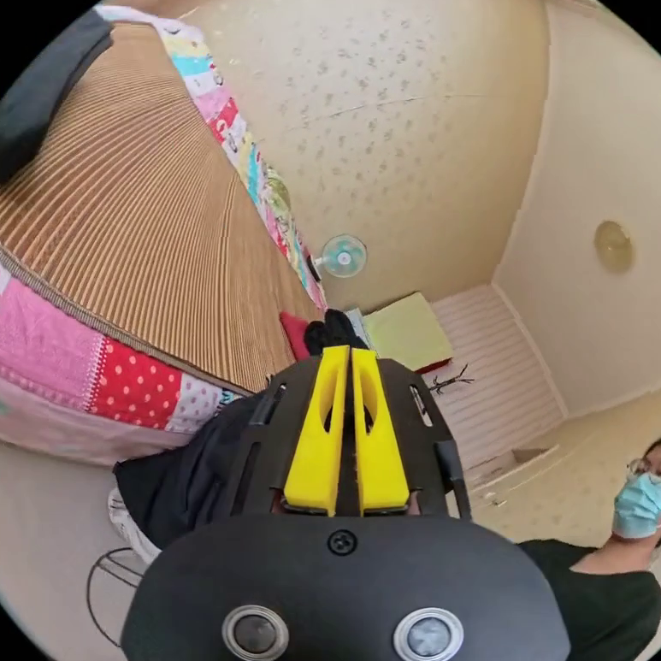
point (414,241)-point (285,280) closer to camera: Point (285,280)
point (276,254)-point (534,433) closer to camera: Point (276,254)
point (182,351)-point (298,268) closer to camera: Point (182,351)
line length point (182,351) to point (285,280): 0.91 m
real distance point (276,254) to point (345,213): 1.28 m
